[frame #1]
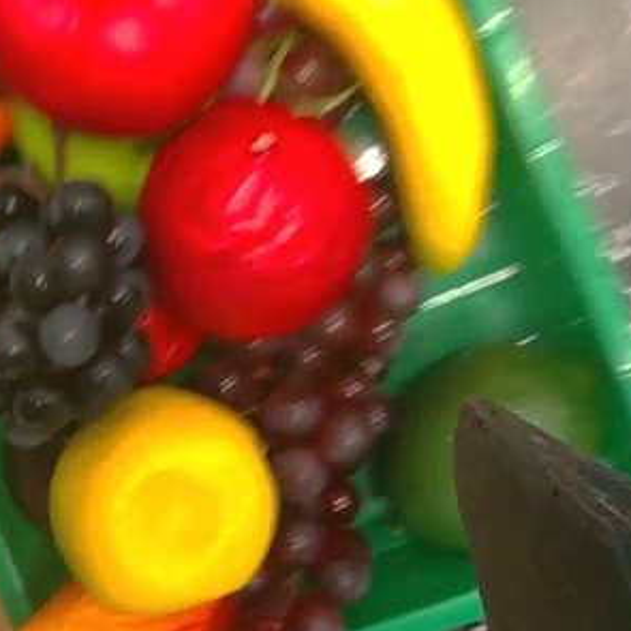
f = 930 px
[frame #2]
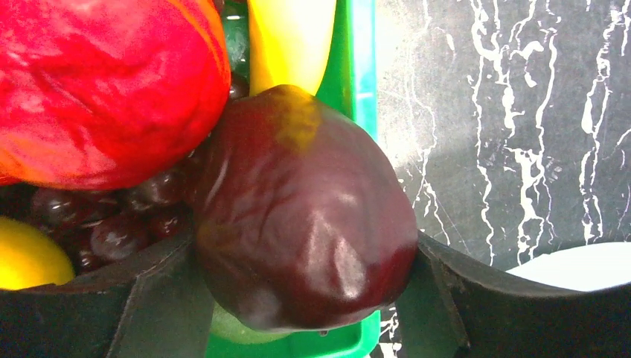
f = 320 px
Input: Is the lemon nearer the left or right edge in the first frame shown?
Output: Left
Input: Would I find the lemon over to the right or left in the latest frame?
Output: Left
